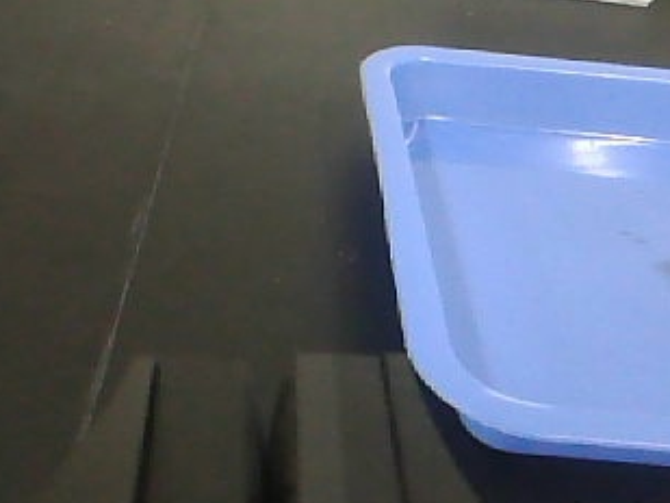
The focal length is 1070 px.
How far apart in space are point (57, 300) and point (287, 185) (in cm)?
12.3

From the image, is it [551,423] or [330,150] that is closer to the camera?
[551,423]

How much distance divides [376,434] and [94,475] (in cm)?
2.5

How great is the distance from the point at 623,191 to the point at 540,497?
7.54 inches

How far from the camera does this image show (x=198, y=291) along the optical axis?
395mm

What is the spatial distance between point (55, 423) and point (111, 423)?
243 millimetres

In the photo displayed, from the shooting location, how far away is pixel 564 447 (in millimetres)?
317

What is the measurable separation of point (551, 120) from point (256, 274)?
0.632 feet

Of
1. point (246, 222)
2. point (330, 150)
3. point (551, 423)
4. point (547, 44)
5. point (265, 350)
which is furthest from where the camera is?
point (547, 44)

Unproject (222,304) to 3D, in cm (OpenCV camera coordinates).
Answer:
(-4.1, 1.9, 39.2)

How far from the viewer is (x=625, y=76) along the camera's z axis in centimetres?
52.2

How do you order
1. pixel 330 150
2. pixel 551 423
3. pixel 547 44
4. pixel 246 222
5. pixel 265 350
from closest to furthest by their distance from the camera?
pixel 551 423 → pixel 265 350 → pixel 246 222 → pixel 330 150 → pixel 547 44

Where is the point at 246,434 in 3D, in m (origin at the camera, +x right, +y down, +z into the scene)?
(-0.008, 0.017, 0.101)

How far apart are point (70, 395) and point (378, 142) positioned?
0.17 meters

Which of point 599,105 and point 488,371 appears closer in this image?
point 488,371

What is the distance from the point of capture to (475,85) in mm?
516

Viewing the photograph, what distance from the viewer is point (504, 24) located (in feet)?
2.10

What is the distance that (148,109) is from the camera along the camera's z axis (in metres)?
0.50

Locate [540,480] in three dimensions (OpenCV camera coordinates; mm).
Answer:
(64, 71, 347)

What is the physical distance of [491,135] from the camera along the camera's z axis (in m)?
0.52

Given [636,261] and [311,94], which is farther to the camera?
[311,94]

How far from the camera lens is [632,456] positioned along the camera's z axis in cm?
31.8

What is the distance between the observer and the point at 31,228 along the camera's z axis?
0.41 meters
